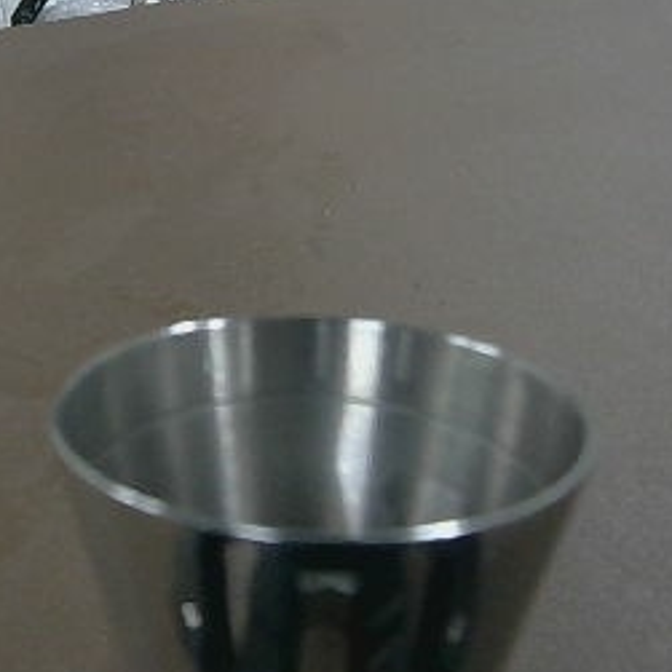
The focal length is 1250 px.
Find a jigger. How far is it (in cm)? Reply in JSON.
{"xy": [319, 501], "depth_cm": 21.1}
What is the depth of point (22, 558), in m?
0.278
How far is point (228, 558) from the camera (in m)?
0.160
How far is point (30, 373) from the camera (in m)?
0.334
